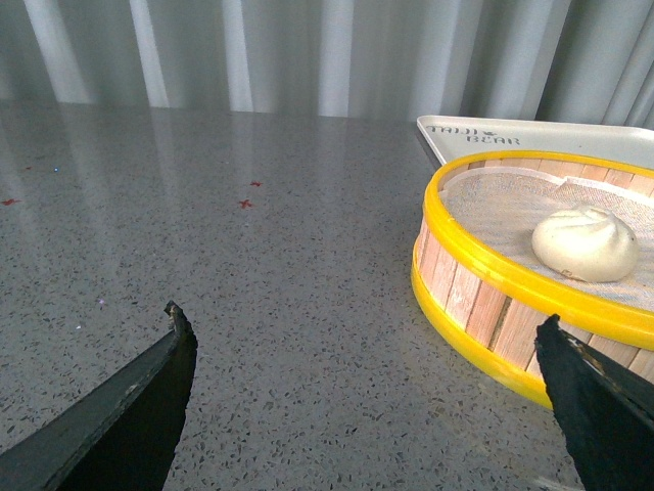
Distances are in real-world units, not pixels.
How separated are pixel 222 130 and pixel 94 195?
243 millimetres

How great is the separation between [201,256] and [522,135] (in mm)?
551

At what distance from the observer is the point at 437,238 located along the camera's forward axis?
239mm

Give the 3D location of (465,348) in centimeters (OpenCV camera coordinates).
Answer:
(7.9, 5.5, 23.1)

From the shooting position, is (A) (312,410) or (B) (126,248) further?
(B) (126,248)

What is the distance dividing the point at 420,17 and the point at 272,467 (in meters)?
0.642

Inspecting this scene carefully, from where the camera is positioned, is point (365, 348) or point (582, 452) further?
point (365, 348)

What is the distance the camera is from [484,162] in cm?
33.4

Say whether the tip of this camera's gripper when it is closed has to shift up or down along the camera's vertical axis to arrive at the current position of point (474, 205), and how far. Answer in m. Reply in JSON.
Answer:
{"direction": "up", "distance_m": 0.058}

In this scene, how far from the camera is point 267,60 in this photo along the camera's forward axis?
0.642 metres

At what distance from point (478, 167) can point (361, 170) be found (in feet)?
0.549

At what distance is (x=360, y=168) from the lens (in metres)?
0.482

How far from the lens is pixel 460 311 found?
231 mm

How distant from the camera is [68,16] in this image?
61.6cm

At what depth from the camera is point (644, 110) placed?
2.176 ft

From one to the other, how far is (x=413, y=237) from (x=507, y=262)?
15.0 centimetres

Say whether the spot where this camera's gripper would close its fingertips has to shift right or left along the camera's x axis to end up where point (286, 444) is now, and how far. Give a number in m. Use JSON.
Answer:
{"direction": "left", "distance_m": 0.027}

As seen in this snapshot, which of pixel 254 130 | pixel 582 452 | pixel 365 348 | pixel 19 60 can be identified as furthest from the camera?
pixel 19 60

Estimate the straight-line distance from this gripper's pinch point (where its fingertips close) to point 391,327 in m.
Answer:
0.158

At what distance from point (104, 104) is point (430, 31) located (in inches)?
21.57

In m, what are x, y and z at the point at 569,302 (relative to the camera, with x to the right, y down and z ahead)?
(0.109, 0.023, 0.182)

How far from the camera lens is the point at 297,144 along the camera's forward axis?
1.801 ft

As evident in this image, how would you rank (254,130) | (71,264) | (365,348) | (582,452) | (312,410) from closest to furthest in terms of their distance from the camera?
(582,452) < (312,410) < (365,348) < (71,264) < (254,130)

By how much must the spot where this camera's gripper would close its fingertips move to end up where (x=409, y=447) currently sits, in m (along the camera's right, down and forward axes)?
(0.029, 0.069, 0.086)

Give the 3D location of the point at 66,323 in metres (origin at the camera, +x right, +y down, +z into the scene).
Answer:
(-0.157, 0.044, 0.245)

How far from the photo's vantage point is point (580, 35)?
2.043 ft

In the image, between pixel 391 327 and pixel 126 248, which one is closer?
pixel 391 327
